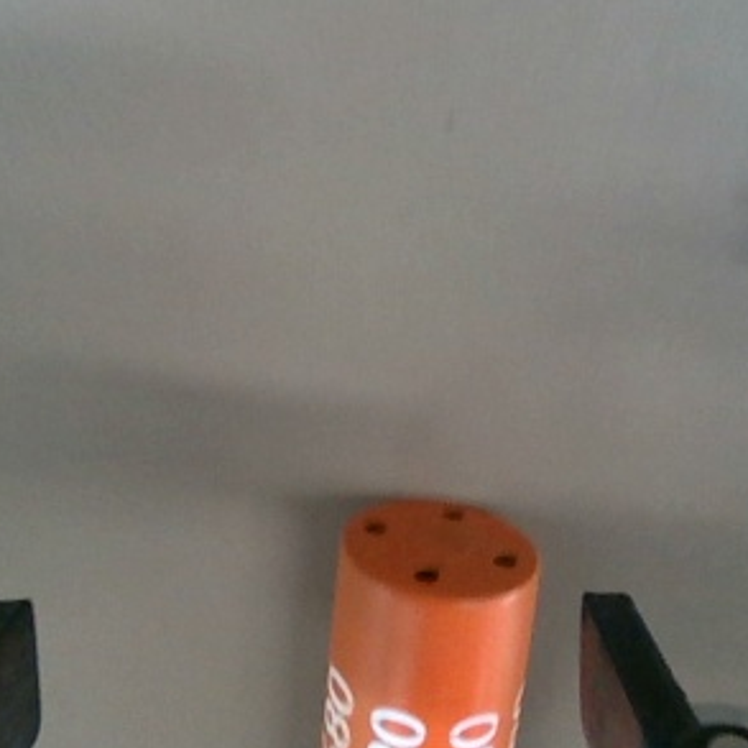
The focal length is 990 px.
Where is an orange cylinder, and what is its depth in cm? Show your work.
Location: (437, 578)
Edges: (330, 671), (520, 689)
Size in pixels = sqrt((520 - 330)^2 + (689 - 671)^2) = 191 px
Physical size: about 4.1 cm
Distance = focal length * physical size / size in pixels = 990 * 4.1 / 191 = 21.3 cm
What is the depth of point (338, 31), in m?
0.21
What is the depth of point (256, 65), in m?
0.22
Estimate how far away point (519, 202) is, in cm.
22.3
